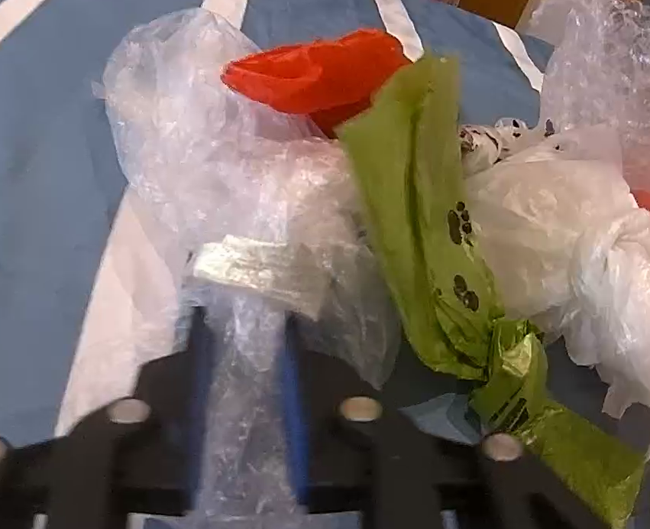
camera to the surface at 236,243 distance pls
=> 11.9 centimetres
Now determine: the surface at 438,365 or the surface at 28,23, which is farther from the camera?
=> the surface at 28,23
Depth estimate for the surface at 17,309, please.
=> 12.3 centimetres
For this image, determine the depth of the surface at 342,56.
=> 13.5 centimetres
